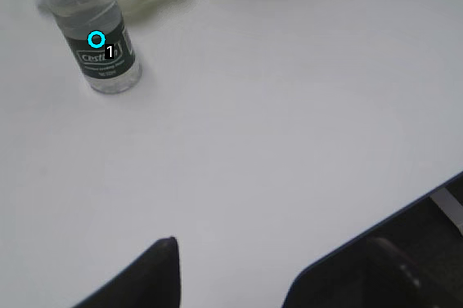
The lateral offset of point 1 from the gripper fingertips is 155 mm left.
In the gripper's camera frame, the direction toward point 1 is up.
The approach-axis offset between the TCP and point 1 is 282 mm.
